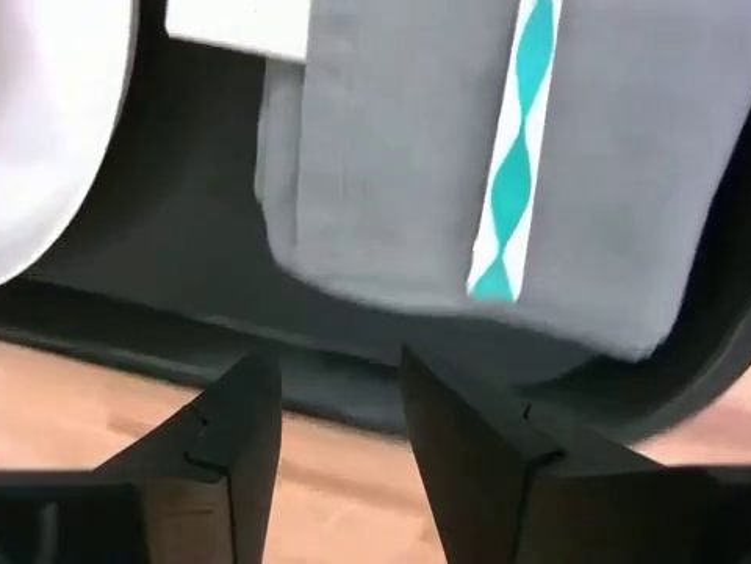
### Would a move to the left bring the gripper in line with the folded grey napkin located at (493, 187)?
no

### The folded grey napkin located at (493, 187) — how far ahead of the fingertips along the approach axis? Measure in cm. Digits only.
5.2

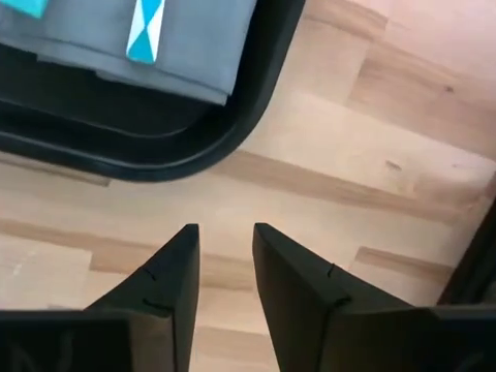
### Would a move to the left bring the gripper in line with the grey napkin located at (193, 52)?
yes

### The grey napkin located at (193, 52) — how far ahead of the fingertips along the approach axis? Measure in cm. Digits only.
9.2

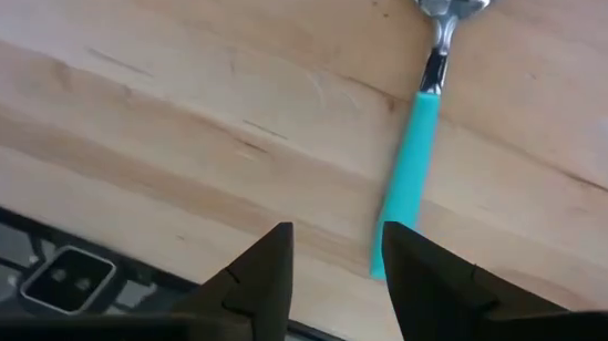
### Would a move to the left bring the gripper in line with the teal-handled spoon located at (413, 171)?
no

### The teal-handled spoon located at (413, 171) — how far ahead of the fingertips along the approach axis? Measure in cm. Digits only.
7.0

